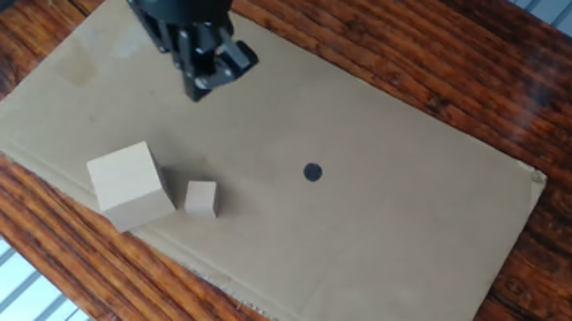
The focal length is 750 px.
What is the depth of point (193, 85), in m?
0.632
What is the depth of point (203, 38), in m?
0.564
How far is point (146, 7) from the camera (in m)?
0.534
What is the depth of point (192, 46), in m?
0.577
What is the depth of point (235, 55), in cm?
56.8
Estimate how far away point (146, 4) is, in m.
0.531
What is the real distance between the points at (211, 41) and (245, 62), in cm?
3.0
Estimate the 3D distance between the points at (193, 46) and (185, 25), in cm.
2.0
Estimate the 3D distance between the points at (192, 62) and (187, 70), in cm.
2.7
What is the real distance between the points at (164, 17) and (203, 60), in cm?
9.1
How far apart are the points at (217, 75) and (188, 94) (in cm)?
7.9
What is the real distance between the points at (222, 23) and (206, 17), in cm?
2.0
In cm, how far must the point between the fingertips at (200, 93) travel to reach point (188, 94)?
1.3
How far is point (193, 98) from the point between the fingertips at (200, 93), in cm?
1.5
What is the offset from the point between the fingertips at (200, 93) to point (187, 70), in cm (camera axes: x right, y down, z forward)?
0.0, -1.7, -4.3
